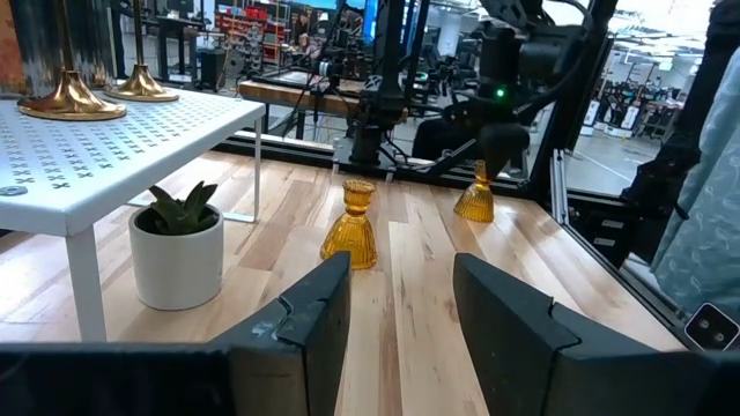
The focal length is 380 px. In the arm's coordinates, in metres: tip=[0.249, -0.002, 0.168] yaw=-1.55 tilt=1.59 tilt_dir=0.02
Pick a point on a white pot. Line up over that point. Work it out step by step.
White pot: pixel (178, 260)
Where the gripper would land: below the image
Offset right in the image ≈ -0.159 m
Offset up in the image ≈ 0.186 m
Image right, in the arm's axes = (cos(yaw), sin(yaw)) = (cos(-1.55), sin(-1.55)) = (0.021, -1.000)
Image up, in the arm's axes = (-sin(yaw), cos(yaw)) = (1.000, 0.021)
Move = offset right × image right + offset up × image up = -0.159 × (0.021, -1.000) + 0.186 × (1.000, 0.021) = (0.183, 0.163) m
Target = tip + move = (0.249, -0.002) + (0.183, 0.163) = (0.432, 0.161) m
Distance to move = √(0.183² + 0.163²) = 0.245 m
Lined up already (within 0.02 m)? 0.245 ≥ 0.02, so no
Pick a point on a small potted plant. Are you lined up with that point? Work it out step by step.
Small potted plant: pixel (176, 227)
Where the gripper would land: below the image
Offset right in the image ≈ -0.169 m
Offset up in the image ≈ 0.203 m
Image right, in the arm's axes = (cos(yaw), sin(yaw)) = (cos(-1.55), sin(-1.55)) = (0.021, -1.000)
Image up, in the arm's axes = (-sin(yaw), cos(yaw)) = (1.000, 0.021)
Move = offset right × image right + offset up × image up = -0.169 × (0.021, -1.000) + 0.203 × (1.000, 0.021) = (0.199, 0.173) m
Target = tip + move = (0.249, -0.002) + (0.199, 0.173) = (0.448, 0.171) m
Distance to move = √(0.199² + 0.173²) = 0.264 m
Lined up (within 0.02 m)? 0.264 ≥ 0.02, so no
